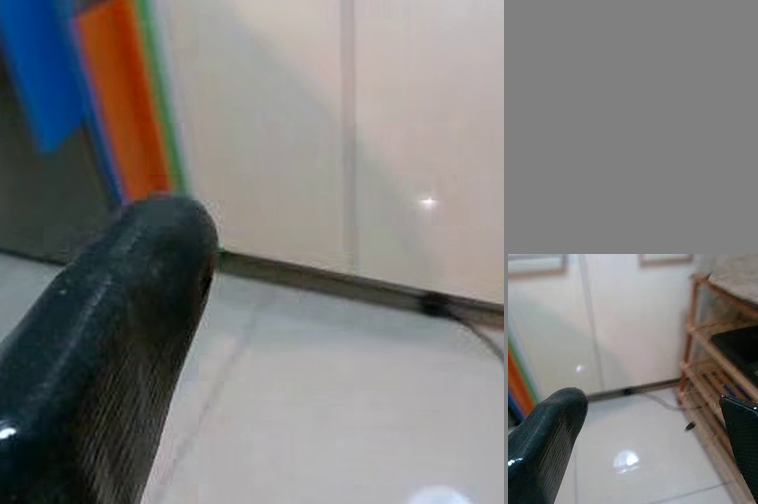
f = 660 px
Question: what is the distance from camera to the point at <327, 209> minus the distance to the point at <394, 128>
[1] 489 millimeters [2] 143 millimeters [3] 325 millimeters [4] 216 millimeters
Answer: 2

Question: How far off is the point at <129, 455> from whoever took this picture?
[1] 78 millimeters [2] 28 millimeters [3] 40 millimeters [4] 55 millimeters
Answer: 1

Question: Out of the point at <352, 221> and the point at <131, 315>, which one is the farther away?
[1] the point at <352, 221> [2] the point at <131, 315>
Answer: 1

Question: What is the depth value of the point at <162, 301>?
[1] 400 millimeters [2] 183 millimeters [3] 84 millimeters
Answer: 3

